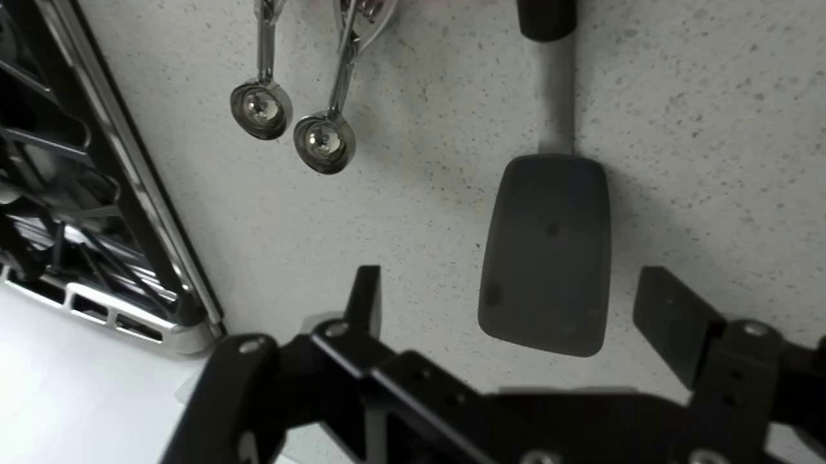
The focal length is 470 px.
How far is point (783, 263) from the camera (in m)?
0.262
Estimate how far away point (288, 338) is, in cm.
60.1
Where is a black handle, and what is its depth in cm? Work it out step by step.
Position in the image: (543, 29)
Edge pixels: (519, 20), (576, 20)
Span in the image = 576 - 519 = 57 px
Physical span ≈ 2.7 cm
Distance from the camera = focal length × physical span / span in the image = 470 × 2.7 / 57 = 22.3 cm
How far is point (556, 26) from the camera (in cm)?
22.8
